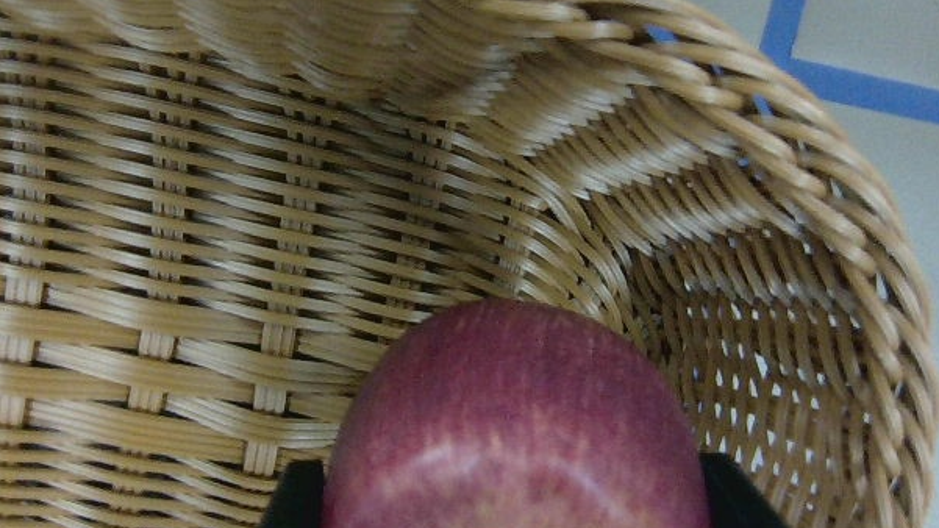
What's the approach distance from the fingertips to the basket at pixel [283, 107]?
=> 0.039 meters
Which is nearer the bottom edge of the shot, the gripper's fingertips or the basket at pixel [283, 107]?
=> the gripper's fingertips
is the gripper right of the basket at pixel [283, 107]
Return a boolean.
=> true
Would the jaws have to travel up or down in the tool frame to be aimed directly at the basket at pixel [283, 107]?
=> up
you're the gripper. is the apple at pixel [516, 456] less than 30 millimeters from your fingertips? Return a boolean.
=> false
